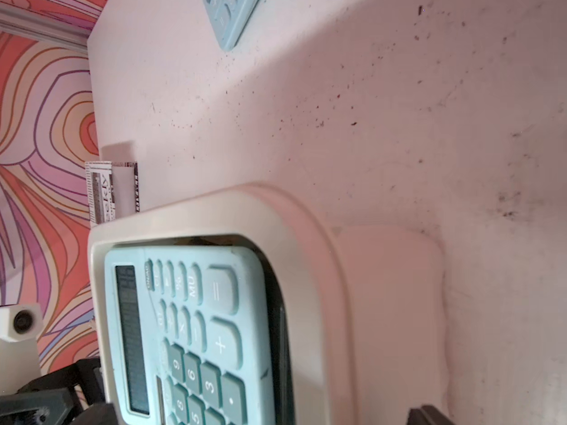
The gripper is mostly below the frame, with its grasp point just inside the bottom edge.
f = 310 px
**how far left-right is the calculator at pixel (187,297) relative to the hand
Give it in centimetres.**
4 centimetres left.

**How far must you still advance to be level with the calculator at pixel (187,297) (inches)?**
2 inches.

